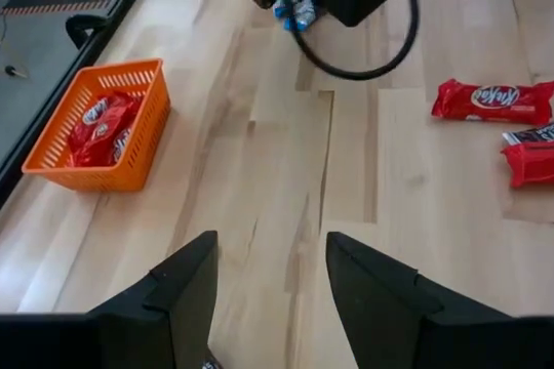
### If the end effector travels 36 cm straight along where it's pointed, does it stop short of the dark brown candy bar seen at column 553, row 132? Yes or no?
no

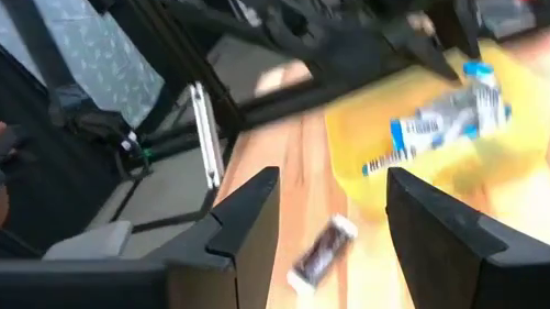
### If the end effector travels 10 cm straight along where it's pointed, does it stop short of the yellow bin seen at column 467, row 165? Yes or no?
yes

